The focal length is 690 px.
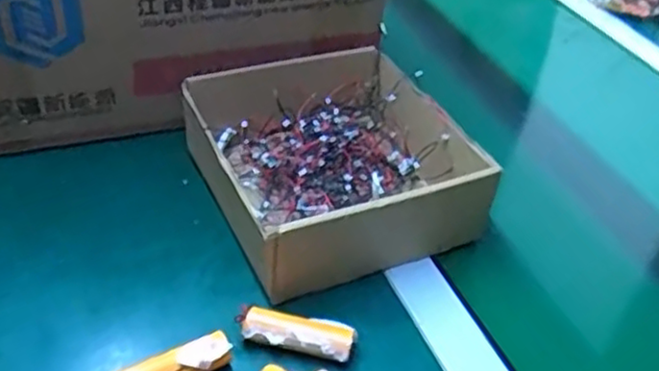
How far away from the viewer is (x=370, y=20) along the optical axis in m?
0.634

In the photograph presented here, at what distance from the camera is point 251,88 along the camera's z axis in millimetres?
601

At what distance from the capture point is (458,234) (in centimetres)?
53.5

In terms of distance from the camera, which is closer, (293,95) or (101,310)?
(101,310)

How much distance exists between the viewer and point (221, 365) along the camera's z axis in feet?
1.429

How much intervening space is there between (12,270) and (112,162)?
14.0 centimetres

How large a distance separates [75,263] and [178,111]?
17.4cm

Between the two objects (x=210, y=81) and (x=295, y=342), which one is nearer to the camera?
(x=295, y=342)

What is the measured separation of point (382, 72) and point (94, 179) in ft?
0.903

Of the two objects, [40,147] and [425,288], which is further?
[40,147]

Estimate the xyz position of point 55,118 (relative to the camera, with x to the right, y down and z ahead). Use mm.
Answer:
(-228, -56, 577)

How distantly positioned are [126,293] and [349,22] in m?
0.307

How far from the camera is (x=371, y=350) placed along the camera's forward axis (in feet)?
1.505

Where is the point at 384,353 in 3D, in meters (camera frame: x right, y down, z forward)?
(0.037, 0.111, 0.460)

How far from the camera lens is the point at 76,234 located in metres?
0.530

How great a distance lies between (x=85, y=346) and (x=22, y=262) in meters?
0.091

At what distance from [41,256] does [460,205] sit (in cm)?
30.9

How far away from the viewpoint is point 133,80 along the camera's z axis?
0.577 m

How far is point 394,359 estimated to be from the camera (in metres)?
0.458

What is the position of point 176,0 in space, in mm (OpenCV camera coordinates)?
(-121, -146, 548)

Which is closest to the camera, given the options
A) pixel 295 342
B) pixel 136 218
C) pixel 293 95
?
pixel 295 342

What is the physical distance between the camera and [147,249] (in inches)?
20.65

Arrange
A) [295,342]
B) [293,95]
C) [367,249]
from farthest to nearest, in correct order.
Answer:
[293,95] > [367,249] > [295,342]
